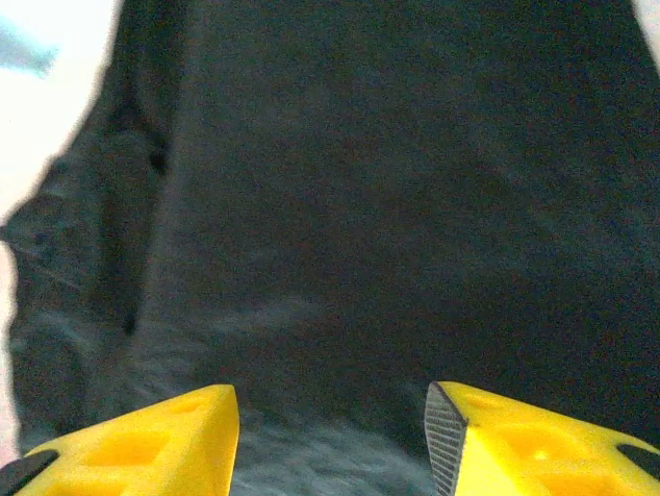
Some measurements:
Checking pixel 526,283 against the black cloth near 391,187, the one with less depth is pixel 526,283.
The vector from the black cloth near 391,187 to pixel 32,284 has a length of 0.484 meters.
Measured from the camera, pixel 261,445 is 0.277 meters away.
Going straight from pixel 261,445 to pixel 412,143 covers 0.219 meters.
